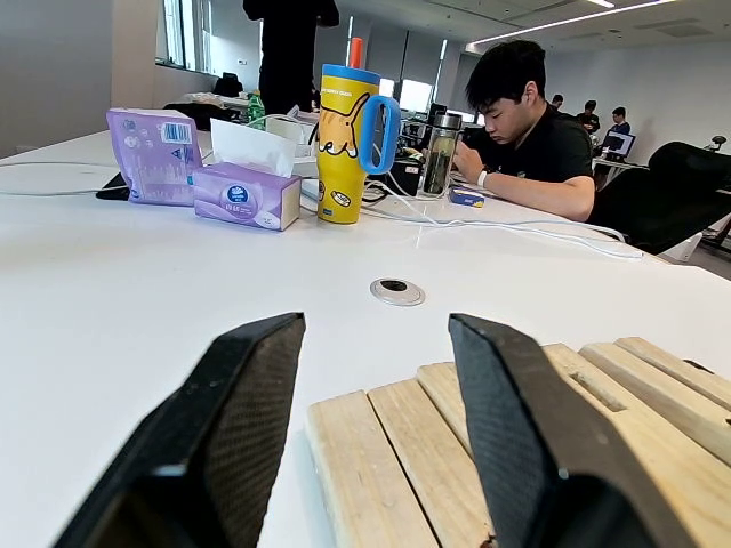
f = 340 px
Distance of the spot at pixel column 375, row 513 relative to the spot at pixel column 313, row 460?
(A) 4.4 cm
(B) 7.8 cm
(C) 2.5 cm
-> (A)
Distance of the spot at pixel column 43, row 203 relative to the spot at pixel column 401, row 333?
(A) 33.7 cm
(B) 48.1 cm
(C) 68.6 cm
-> (B)
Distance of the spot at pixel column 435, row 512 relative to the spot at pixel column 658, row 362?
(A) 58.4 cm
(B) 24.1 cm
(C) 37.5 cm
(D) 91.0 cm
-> (B)
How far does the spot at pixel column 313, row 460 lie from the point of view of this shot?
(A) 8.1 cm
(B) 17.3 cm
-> (B)
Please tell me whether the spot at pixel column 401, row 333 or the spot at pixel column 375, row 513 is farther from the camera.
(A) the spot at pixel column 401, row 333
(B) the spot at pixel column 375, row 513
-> (A)
